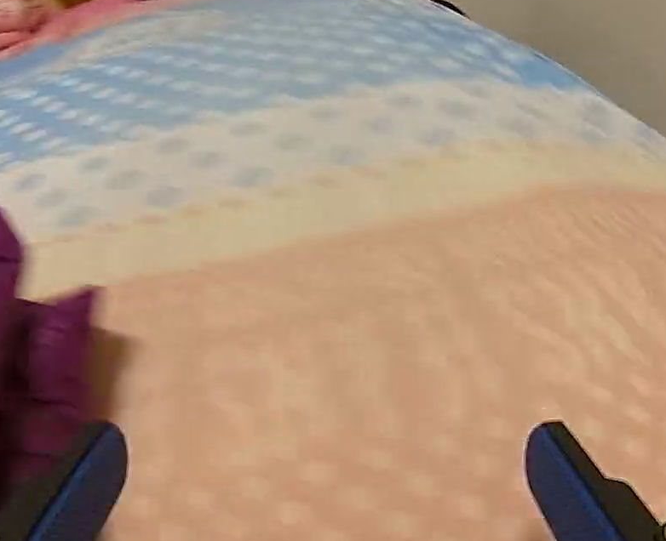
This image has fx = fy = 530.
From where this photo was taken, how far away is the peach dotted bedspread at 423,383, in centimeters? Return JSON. {"estimate_cm": 21.1}
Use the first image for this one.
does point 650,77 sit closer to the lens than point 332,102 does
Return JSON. {"estimate": false}
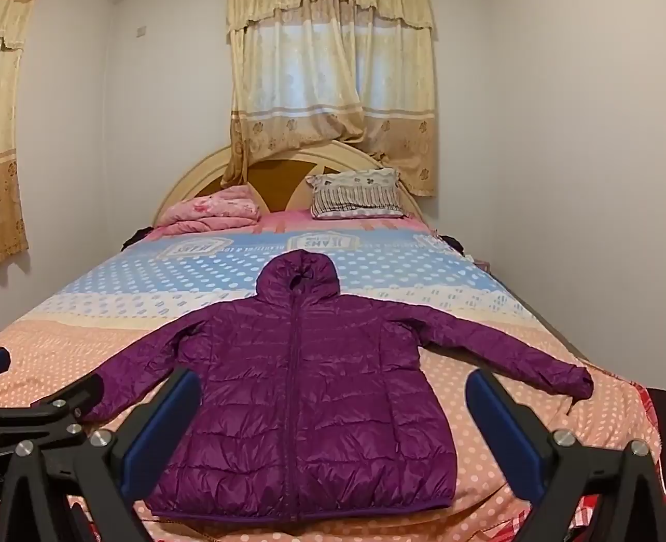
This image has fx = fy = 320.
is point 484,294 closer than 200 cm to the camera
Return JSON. {"estimate": true}
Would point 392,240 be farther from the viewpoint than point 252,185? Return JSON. {"estimate": false}
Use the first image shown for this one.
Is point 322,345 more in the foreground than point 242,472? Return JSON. {"estimate": false}
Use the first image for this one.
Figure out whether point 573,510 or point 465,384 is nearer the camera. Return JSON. {"estimate": "point 573,510"}
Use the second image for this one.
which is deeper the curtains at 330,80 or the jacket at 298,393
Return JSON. {"estimate": "curtains"}
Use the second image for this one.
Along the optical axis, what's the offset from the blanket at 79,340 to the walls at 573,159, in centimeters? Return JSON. {"estimate_cm": 61.1}
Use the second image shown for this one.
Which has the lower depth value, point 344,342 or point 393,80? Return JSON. {"estimate": "point 344,342"}
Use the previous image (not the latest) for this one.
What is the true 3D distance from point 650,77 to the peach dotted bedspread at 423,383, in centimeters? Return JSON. {"estimate_cm": 142.7}
